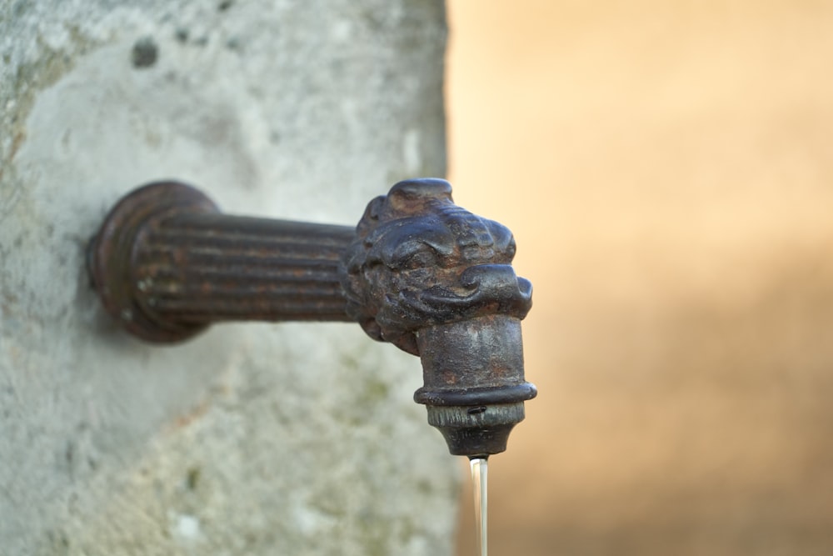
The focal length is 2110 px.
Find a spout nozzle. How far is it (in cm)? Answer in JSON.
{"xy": [474, 382], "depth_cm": 86.4}
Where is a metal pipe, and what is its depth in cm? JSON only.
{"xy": [337, 278], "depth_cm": 93.9}
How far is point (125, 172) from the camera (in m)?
1.052
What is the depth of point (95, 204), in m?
1.032
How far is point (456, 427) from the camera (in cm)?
86.5
